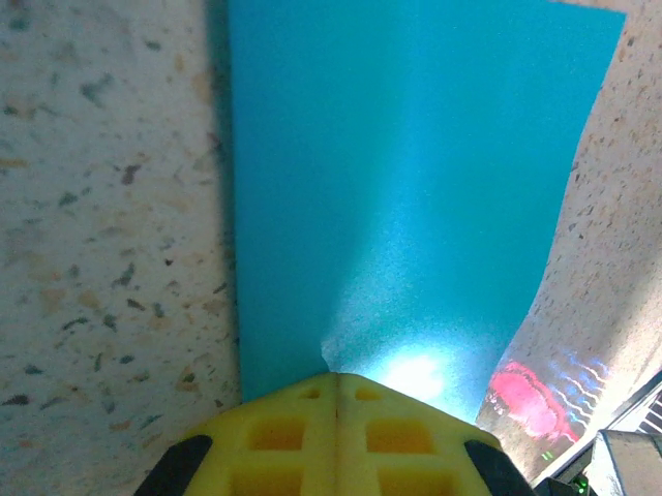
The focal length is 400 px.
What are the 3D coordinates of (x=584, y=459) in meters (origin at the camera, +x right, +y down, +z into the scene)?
(0.271, 0.227, 0.426)

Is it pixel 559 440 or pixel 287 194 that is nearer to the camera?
pixel 287 194

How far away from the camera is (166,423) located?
2.73 inches

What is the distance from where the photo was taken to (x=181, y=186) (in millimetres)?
52

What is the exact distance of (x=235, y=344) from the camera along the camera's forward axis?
0.070 meters

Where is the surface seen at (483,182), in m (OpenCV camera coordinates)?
(0.034, -0.015, 0.090)

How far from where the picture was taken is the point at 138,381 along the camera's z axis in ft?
0.204

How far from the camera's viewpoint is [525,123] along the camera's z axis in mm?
89

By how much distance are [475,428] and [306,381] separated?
0.111 ft

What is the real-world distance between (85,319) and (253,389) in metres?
0.035

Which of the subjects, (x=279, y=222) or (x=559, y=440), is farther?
(x=559, y=440)

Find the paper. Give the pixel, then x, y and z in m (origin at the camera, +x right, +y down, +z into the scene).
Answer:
[414,187], at (0.016, -0.012, 0.078)

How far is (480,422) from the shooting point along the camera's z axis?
17.1 cm

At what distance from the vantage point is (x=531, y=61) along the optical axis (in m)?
0.081

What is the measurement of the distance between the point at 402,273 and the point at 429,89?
3.8 centimetres

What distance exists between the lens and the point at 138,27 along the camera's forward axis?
0.042 meters

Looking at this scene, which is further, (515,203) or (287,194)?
(515,203)

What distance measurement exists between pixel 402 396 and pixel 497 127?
5.8cm
